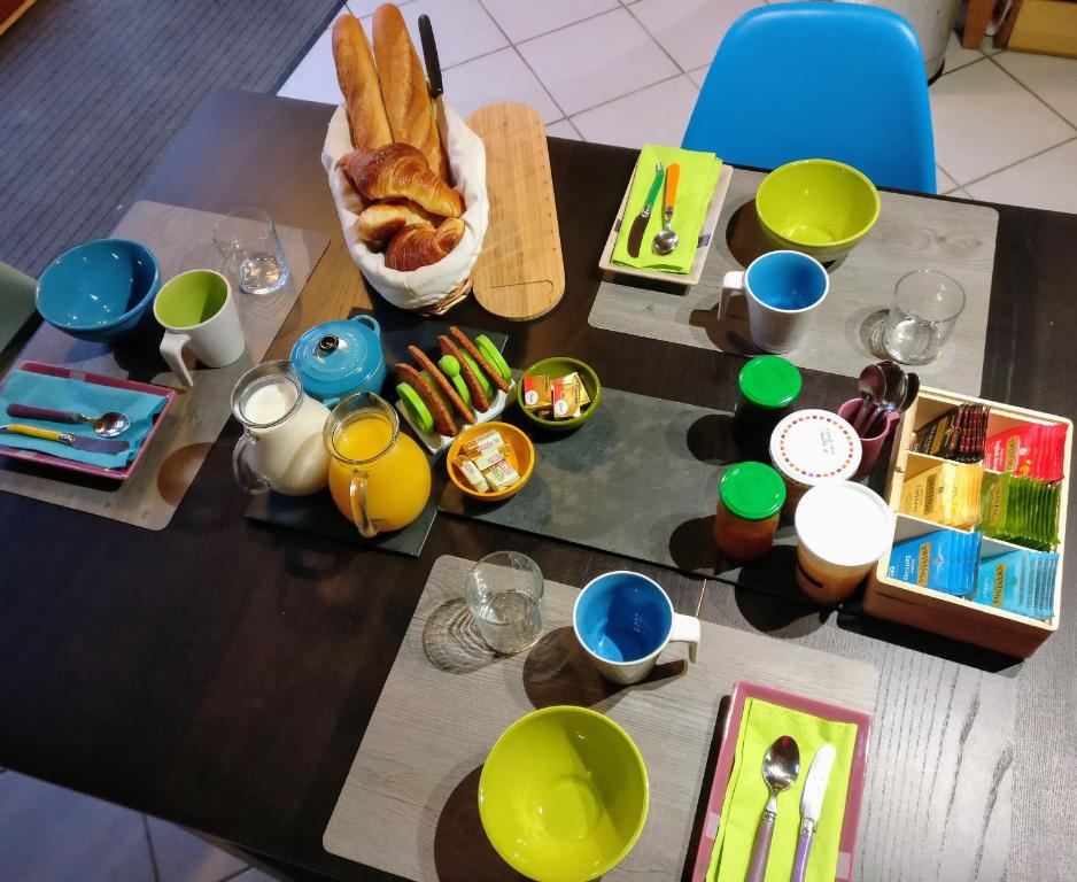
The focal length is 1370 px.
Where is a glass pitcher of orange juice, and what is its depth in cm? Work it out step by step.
Location: (374, 465)
Edges: (350, 395), (395, 528)
Size in the image = √((395 − 350)² + (528 − 395)²) = 140 px
Physical size ≈ 14.0 cm
Depth = focal length × physical size / size in the image = 1370 × 14.0 / 140 = 137.0 cm
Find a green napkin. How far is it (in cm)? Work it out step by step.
Location: (682, 207)
Edges: (645, 269), (691, 151)
Size in the image = √((691 − 645)² + (269 − 151)²) = 127 px
Physical size ≈ 14.8 cm
Depth = focal length × physical size / size in the image = 1370 × 14.8 / 127 = 159.7 cm
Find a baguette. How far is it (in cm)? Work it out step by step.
Location: (359, 85)
Edges: (343, 15), (373, 148)
Size in the image = √((373 − 343)² + (148 − 15)²) = 136 px
Physical size ≈ 15.8 cm
Depth = focal length × physical size / size in the image = 1370 × 15.8 / 136 = 159.2 cm
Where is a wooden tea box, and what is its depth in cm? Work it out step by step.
Location: (909, 526)
Edges: (951, 393), (965, 641)
Size in the image = √((965 − 951)² + (641 − 393)²) = 248 px
Physical size ≈ 23.5 cm
Depth = focal length × physical size / size in the image = 1370 × 23.5 / 248 = 129.8 cm
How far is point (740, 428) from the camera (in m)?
1.439
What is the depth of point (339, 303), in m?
1.603
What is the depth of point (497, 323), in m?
1.558
